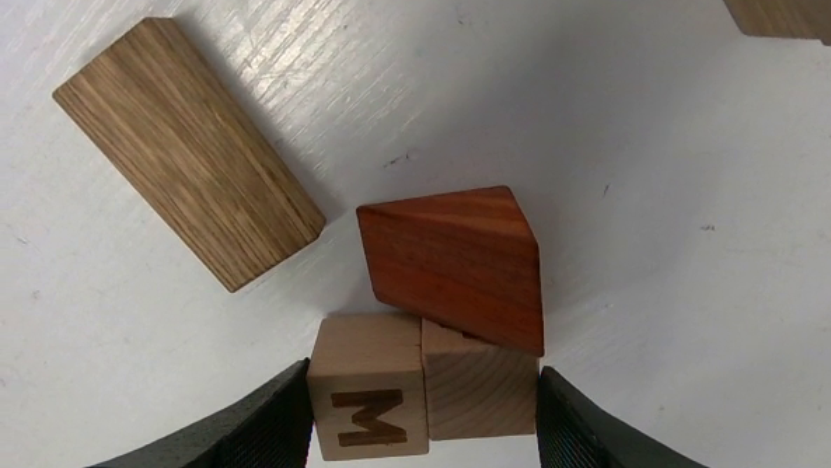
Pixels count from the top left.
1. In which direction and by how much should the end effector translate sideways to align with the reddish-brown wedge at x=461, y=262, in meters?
0.009 right
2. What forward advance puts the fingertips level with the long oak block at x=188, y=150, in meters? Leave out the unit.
0.027
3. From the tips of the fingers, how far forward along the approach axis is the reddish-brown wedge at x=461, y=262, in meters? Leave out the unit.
0.009
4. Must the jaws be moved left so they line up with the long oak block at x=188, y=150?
yep
